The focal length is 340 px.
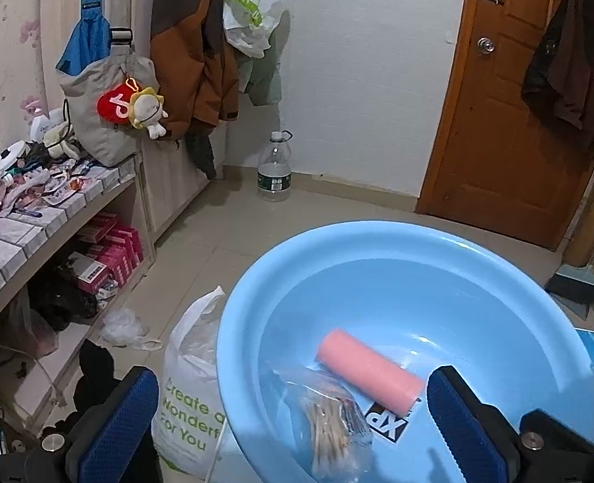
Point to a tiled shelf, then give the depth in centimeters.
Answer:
(34, 241), 57.1 centimeters

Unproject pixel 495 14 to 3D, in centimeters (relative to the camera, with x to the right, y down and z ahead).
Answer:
(82.6, -97.9, 101.4)

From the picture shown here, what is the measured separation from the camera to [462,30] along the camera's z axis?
43.32 inches

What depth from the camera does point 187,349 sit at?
575 millimetres

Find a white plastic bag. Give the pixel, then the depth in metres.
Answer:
[194, 395], 0.533 metres

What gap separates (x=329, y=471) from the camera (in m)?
0.162

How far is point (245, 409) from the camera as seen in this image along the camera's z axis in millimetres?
134

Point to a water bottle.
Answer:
(273, 169)

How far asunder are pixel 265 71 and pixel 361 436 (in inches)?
49.71

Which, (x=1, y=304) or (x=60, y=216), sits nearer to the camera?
(x=1, y=304)

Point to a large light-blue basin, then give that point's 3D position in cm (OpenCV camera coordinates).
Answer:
[486,284], at (16.1, 3.4, 25.5)

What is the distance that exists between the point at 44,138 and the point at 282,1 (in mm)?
852

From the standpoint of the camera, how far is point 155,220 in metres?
1.125

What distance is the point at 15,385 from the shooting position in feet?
2.007

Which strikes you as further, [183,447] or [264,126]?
[264,126]

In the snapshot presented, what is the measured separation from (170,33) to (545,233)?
1.908 m

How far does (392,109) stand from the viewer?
1.397 meters

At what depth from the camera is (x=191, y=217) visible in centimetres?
141.8

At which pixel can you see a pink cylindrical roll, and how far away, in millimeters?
(368, 378), 229 millimeters

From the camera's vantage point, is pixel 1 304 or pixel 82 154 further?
pixel 82 154

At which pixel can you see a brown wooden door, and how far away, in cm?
(515, 79), 114.7 cm

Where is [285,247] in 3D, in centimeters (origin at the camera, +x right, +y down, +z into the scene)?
(-0.8, 0.4, 23.7)

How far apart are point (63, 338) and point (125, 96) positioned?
679 millimetres
